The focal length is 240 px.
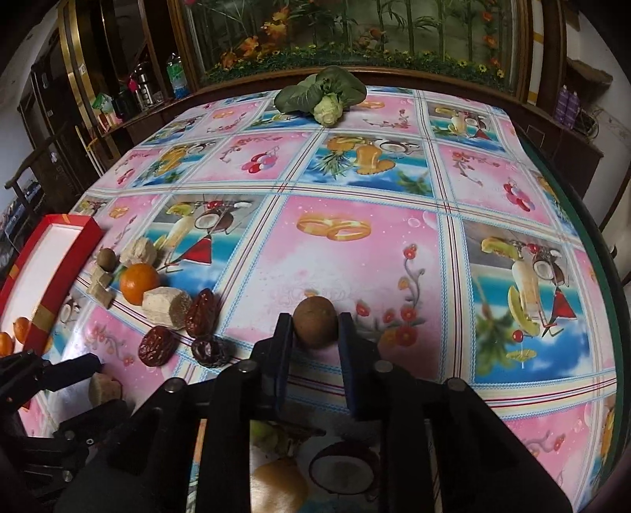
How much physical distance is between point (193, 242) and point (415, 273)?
168 millimetres

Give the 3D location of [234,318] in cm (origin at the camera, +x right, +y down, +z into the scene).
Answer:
(-4.6, 3.5, 13.6)

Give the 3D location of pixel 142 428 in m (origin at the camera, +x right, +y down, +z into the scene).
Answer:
(-0.047, 0.046, 0.042)

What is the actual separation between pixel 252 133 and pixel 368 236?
26.2cm

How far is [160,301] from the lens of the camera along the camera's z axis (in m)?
0.120

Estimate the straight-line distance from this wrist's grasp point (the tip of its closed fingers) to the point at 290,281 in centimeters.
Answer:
3.4

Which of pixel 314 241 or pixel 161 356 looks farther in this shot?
pixel 314 241

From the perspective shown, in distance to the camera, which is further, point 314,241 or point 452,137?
point 452,137

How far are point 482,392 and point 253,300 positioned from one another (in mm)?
143

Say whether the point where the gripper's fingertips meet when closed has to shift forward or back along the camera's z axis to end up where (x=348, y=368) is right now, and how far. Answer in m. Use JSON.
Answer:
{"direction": "back", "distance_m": 0.052}

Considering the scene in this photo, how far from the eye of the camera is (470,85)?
0.695 m

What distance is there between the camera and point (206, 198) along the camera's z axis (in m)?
0.218

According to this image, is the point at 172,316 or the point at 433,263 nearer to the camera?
the point at 172,316

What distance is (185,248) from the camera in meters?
0.179

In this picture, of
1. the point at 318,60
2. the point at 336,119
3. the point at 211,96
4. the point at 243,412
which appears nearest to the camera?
the point at 243,412

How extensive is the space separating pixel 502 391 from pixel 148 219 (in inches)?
12.92

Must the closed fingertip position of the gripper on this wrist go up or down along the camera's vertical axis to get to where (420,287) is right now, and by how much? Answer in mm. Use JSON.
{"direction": "up", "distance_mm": 20}

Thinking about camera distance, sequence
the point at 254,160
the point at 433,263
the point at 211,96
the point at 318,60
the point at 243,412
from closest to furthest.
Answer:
the point at 243,412 → the point at 433,263 → the point at 254,160 → the point at 318,60 → the point at 211,96

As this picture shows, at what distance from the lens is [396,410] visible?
5.5 cm

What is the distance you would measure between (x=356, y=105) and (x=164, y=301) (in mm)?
387

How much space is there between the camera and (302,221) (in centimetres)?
18.0

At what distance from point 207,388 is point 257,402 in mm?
19

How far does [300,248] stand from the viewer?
6.47 inches

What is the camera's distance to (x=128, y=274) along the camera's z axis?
13.3 centimetres

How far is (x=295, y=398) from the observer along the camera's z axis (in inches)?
4.13

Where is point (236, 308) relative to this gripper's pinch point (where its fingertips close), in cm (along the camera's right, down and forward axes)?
(-4.7, -0.7, 1.1)

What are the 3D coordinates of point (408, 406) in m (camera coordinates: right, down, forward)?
(0.027, 0.042, 0.056)
